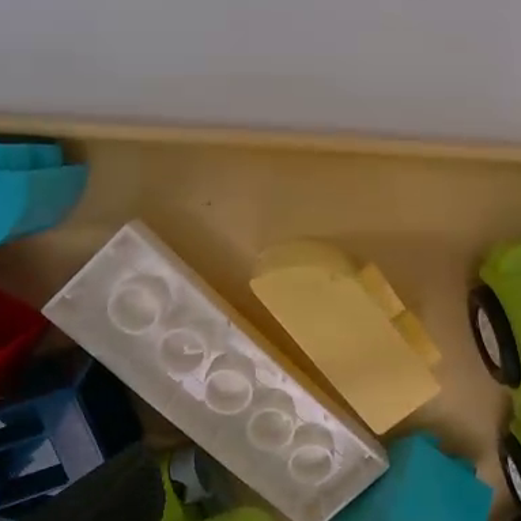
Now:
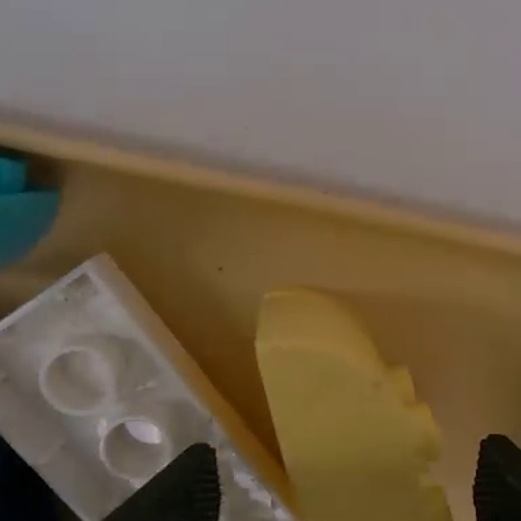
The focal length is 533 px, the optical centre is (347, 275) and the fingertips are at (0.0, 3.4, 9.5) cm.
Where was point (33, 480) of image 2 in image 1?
[116, 383]
